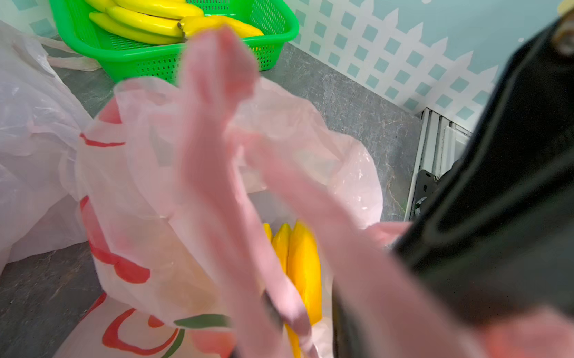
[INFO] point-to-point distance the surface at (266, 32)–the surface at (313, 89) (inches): 7.0
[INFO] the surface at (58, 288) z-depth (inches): 11.1
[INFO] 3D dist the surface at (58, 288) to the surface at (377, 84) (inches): 27.4
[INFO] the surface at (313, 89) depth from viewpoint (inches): 20.8
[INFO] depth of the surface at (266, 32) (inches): 21.9
